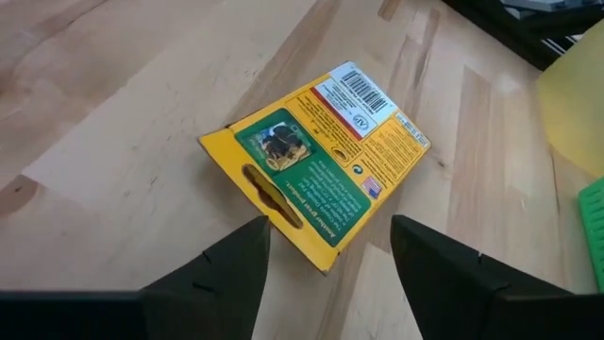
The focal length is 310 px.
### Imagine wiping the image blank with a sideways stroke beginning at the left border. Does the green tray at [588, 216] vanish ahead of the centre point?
no

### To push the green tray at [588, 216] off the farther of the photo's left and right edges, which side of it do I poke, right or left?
right

